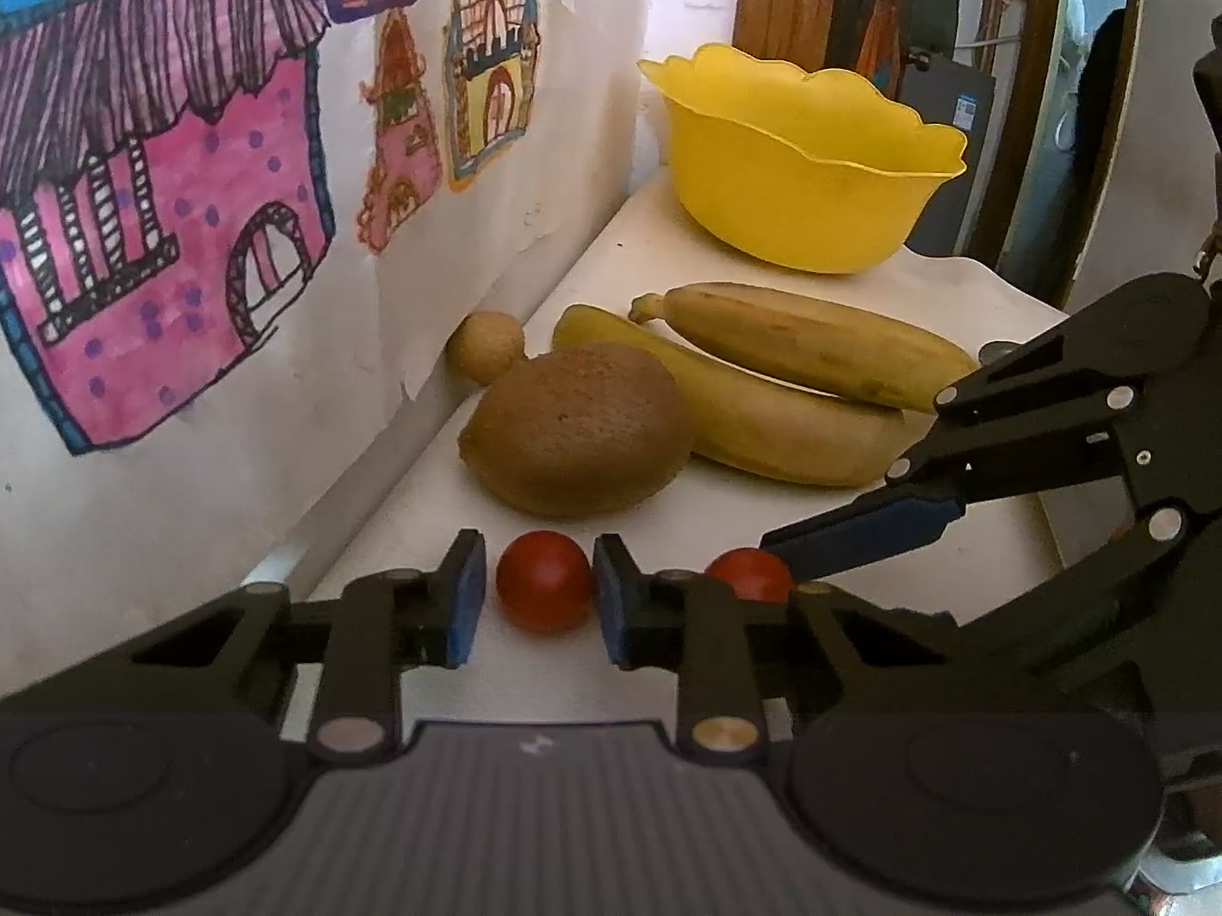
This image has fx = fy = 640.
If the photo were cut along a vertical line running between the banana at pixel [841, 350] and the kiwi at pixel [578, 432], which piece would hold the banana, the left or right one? Right.
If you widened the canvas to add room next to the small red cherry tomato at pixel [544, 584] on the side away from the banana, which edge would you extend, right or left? Left.
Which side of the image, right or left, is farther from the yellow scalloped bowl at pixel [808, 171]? Left.
